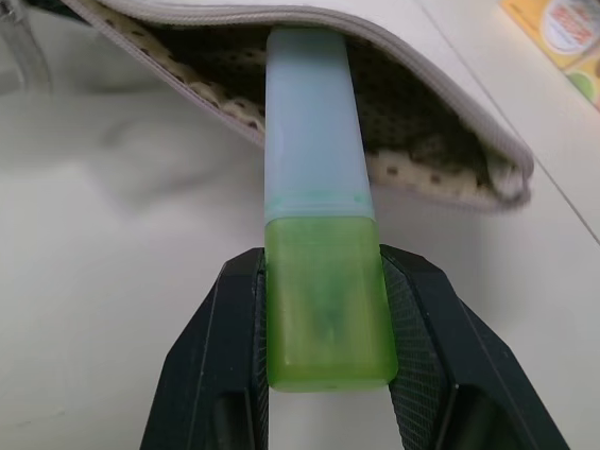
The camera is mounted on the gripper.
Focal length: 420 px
Query: What's farther from the viewpoint: point (391, 355) or point (296, 75)?
Result: Point (296, 75)
Query: How far is point (114, 140) from where the picture was taken in meters?
Result: 0.193 m
Query: If I'm looking through this camera, how far away is point (425, 288) in meters?
Result: 0.075 m
Query: Depth to point (300, 292), please. Answer in meters.
Result: 0.081 m
